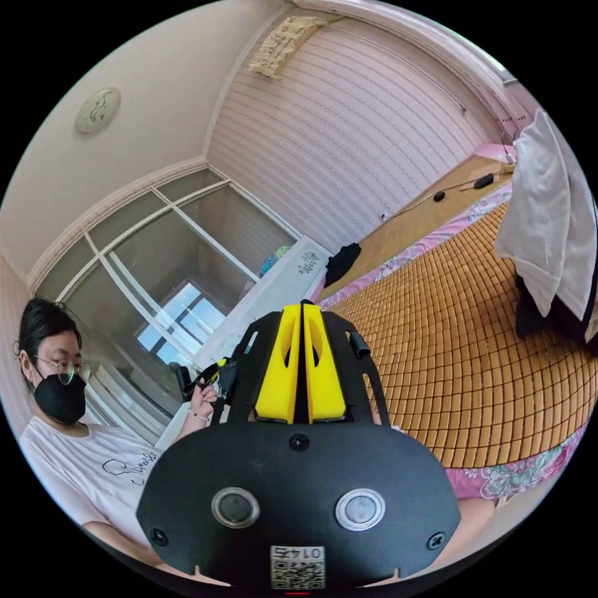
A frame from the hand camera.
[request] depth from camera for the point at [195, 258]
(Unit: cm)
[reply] Maybe 156.7 cm.
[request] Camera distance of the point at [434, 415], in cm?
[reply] I'd estimate 28.5 cm.
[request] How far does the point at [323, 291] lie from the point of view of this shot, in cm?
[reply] Roughly 174.7 cm from the viewpoint.
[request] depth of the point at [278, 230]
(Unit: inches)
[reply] 89.5 in.
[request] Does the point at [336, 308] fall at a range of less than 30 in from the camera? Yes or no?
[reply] No
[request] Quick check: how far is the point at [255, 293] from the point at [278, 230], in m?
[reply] Roughly 1.110 m in a straight line.
